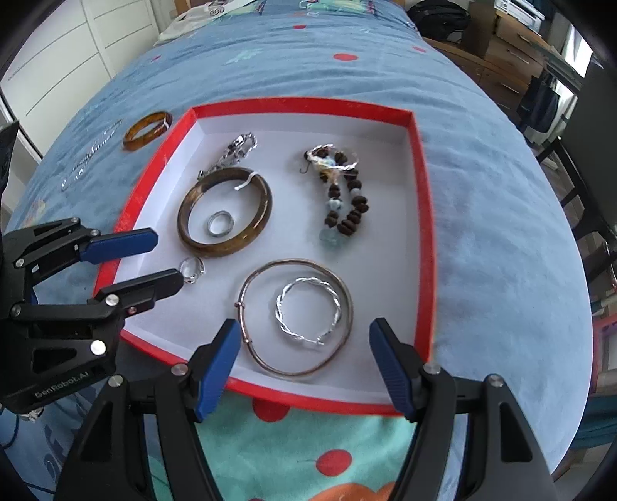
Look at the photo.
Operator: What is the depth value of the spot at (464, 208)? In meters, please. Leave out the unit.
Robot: 0.147
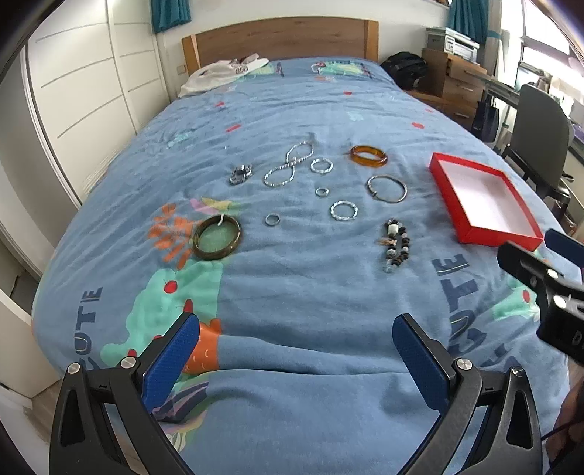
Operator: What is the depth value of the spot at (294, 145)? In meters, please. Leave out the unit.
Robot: 0.458
